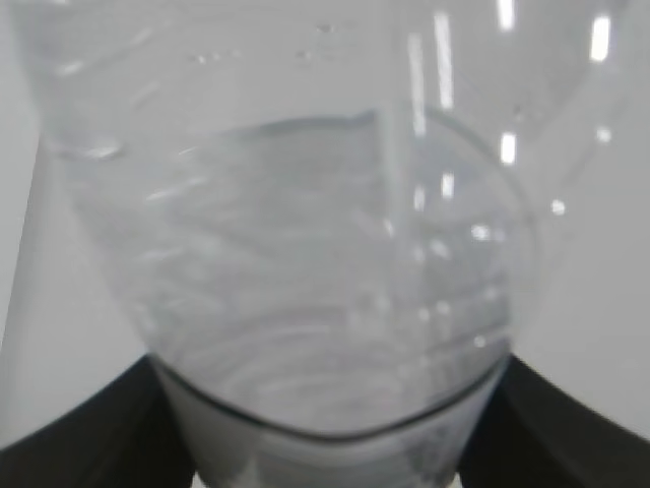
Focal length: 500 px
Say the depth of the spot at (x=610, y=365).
The depth is 11.6 inches.
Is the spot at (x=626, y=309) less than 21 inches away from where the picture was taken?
Yes.
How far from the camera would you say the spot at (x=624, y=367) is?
Approximately 11.4 inches.
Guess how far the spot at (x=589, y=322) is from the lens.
It's roughly 12.0 inches from the lens.
